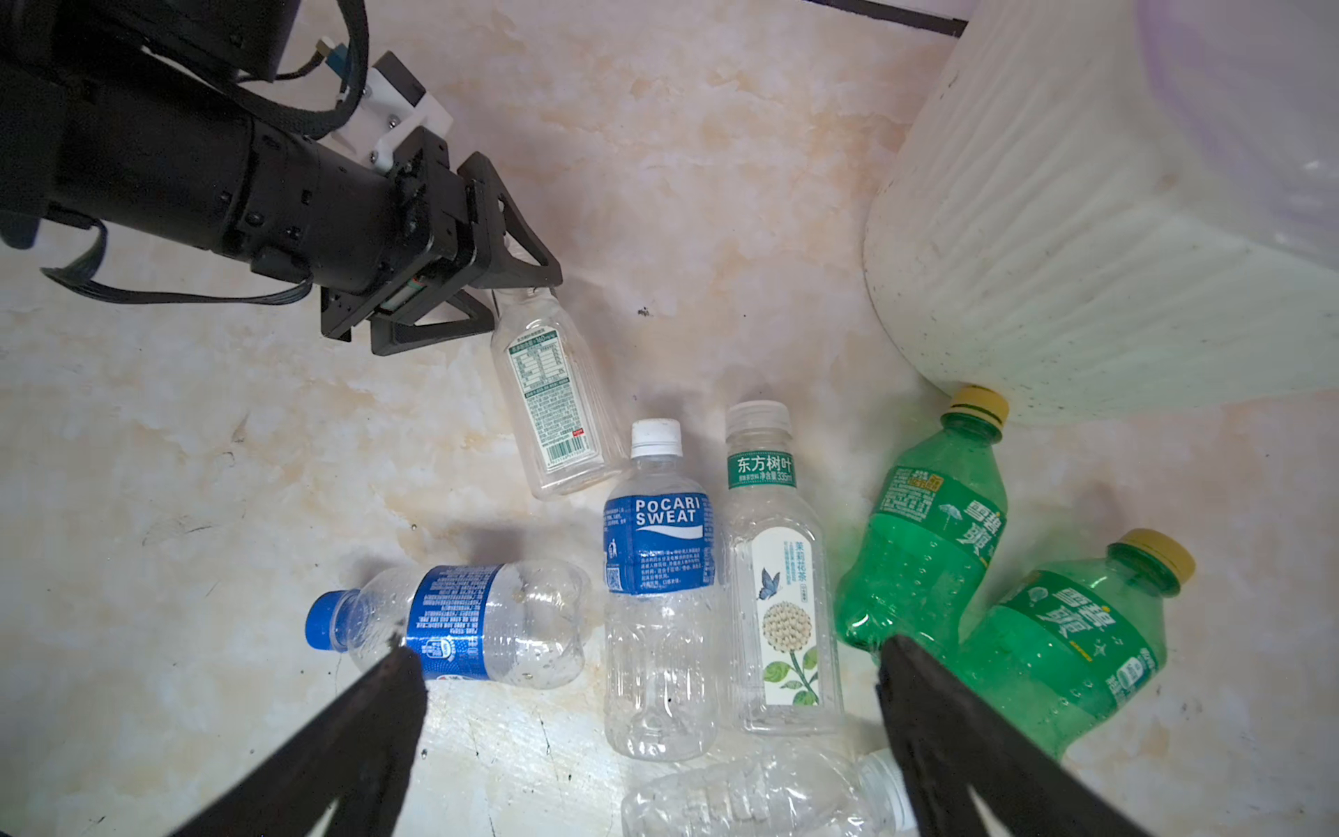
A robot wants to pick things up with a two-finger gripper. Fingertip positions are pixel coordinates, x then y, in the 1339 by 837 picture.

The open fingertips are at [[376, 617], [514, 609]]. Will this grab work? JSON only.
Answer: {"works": false, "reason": "too_narrow"}

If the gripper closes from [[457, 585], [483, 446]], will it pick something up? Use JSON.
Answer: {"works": false, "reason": "finger_hits_object"}

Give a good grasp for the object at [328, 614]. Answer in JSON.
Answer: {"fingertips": [[443, 688], [461, 545]]}

